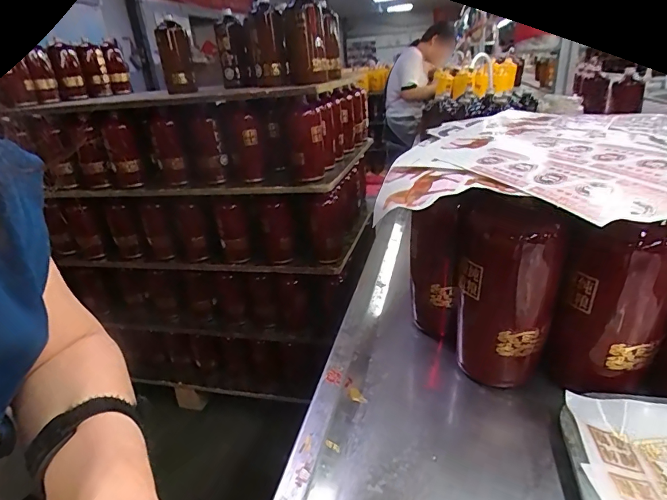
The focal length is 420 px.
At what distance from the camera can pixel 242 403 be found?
1256 millimetres

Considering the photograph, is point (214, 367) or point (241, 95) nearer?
point (241, 95)

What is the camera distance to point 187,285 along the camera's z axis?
125.8cm

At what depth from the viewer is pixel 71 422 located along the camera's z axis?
23.7 centimetres

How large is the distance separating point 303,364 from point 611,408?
936mm

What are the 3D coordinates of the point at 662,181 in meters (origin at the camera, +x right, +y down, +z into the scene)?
(0.230, -0.048, 0.296)

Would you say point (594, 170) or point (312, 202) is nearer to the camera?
point (594, 170)

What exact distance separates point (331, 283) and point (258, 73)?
1.739 feet

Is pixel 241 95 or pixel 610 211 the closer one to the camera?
pixel 610 211

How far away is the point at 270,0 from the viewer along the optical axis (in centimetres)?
94.5

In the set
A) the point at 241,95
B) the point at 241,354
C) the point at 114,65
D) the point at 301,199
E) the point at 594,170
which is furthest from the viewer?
the point at 114,65

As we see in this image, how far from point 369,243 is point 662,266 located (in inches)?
42.23

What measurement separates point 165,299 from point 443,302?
104.6cm

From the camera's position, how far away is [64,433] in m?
0.232

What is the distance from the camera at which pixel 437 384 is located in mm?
408

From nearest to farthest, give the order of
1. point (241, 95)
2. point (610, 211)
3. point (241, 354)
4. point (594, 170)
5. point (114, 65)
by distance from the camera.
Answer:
1. point (610, 211)
2. point (594, 170)
3. point (241, 95)
4. point (241, 354)
5. point (114, 65)

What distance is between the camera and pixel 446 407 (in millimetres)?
378

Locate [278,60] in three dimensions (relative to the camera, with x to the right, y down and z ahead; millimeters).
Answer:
(-123, -424, 949)

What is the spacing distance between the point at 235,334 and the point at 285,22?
32.32 inches

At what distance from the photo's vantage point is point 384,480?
315 millimetres

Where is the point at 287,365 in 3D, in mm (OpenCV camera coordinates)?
(-133, 332, 1225)

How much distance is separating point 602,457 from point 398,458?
0.147 m

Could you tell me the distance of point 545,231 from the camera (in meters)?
0.333
